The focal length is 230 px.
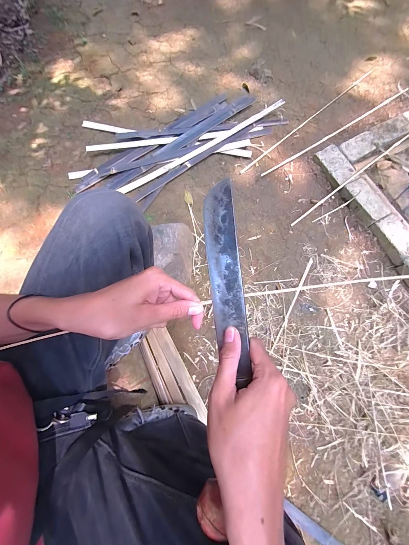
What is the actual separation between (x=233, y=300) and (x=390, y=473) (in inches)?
39.92

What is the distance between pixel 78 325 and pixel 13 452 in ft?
0.58

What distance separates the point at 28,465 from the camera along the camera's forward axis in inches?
10.34

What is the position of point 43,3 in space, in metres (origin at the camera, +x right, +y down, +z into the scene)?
(-1.125, -1.878, 1.549)

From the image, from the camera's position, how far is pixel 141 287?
22.1cm

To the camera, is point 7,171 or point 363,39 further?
point 363,39

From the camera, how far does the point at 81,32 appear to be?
1.48 m

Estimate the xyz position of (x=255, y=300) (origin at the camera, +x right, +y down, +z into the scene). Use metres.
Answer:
(0.211, 0.114, 0.951)

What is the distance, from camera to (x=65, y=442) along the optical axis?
0.35 meters

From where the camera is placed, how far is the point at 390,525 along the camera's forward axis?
0.76 meters

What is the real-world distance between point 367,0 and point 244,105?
1.48m

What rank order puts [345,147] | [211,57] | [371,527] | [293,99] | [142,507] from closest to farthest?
[142,507] < [371,527] < [345,147] < [293,99] < [211,57]

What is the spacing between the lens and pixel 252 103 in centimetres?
120.6

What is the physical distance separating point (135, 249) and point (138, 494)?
12.48 inches

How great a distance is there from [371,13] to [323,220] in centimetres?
174.9

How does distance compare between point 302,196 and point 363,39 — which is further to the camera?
point 363,39

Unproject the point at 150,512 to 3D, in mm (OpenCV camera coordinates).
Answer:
(-65, 286, 285)

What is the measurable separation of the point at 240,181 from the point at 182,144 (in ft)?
1.15

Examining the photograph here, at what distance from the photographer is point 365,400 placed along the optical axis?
0.85m

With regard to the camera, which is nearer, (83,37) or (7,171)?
(7,171)

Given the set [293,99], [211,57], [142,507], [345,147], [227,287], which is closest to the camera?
[227,287]

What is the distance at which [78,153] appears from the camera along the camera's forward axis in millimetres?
1123

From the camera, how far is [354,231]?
41.24 inches
